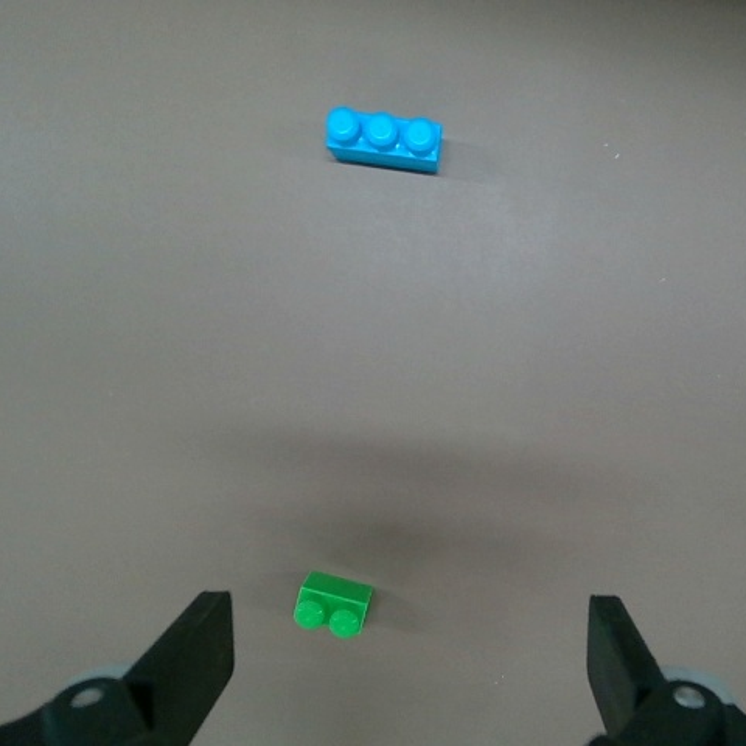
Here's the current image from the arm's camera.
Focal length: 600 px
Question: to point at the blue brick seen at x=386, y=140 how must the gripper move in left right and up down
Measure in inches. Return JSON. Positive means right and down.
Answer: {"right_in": -1.7, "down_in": -9.1}

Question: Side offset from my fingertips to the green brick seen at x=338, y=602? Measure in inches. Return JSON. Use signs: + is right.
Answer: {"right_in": -3.6}

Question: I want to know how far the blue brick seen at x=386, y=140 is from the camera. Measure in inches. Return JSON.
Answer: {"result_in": 19.6}

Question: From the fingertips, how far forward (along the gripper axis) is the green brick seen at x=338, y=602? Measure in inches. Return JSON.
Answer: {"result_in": 14.3}

